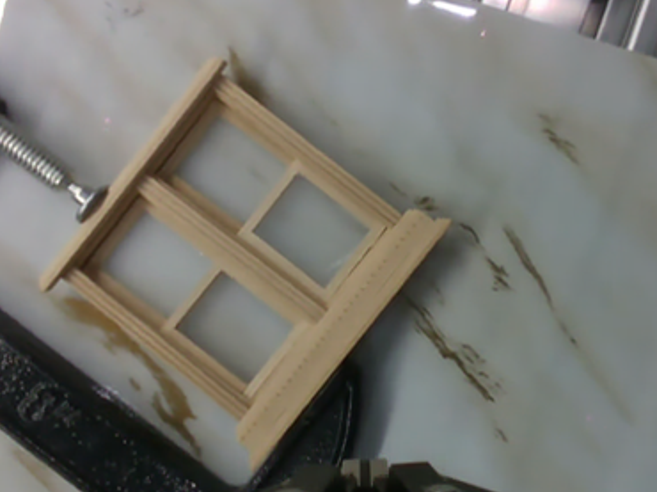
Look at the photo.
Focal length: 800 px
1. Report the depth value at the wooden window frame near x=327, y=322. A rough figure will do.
approx. 41 centimetres
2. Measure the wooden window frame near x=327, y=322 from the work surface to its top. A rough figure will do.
approx. 2 centimetres
